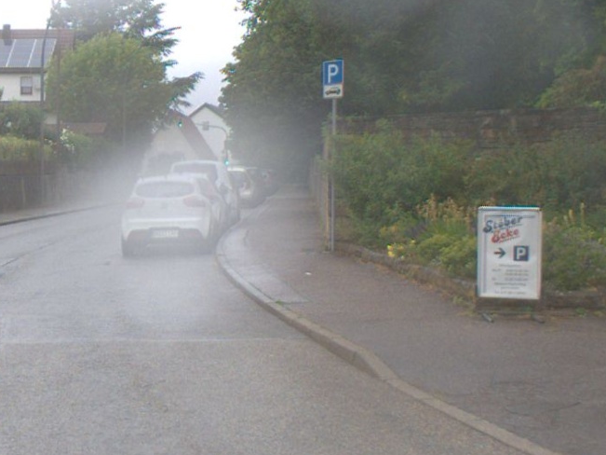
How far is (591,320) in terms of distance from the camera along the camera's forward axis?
15.1 metres

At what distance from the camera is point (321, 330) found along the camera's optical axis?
47.3 ft

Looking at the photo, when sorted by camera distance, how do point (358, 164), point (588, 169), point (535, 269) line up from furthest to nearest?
point (358, 164) > point (588, 169) > point (535, 269)

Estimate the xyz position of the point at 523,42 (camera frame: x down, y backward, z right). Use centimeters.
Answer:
(-326, -2825, 403)

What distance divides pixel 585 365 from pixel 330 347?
2.65 m

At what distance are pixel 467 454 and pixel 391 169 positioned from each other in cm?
1530

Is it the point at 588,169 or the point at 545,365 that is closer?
the point at 545,365

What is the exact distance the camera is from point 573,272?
54.4ft

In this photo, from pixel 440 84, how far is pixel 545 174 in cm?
644

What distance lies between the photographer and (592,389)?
10548 millimetres

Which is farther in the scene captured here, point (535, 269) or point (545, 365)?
point (535, 269)

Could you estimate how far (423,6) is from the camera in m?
28.3

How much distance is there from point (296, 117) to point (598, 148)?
80.6ft

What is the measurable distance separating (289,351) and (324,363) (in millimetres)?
738

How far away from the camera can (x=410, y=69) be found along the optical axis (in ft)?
94.8

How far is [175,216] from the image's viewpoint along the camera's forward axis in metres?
28.4

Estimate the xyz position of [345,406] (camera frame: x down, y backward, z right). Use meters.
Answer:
(1.14, -10.21, 0.28)

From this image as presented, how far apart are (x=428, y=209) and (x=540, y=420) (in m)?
11.6

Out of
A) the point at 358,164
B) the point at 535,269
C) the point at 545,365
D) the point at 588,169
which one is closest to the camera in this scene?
the point at 545,365

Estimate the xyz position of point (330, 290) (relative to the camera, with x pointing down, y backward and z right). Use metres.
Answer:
(0.72, -18.27, 0.33)

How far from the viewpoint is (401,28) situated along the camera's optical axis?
28565mm

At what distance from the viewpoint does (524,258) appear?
15692mm
